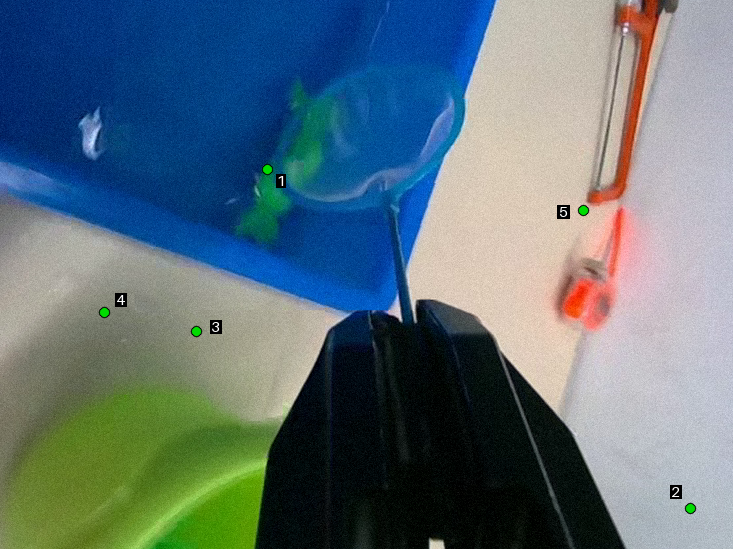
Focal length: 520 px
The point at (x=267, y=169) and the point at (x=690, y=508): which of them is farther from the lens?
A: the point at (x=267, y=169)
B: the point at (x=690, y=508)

B

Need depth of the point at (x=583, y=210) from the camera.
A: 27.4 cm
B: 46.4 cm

B

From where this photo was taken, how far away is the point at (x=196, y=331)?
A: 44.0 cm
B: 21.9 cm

B

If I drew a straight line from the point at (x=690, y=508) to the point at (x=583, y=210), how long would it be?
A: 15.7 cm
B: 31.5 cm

B

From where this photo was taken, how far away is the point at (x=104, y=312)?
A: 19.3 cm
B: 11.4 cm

A

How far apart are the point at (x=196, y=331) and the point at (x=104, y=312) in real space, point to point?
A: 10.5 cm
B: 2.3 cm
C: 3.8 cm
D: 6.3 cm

C

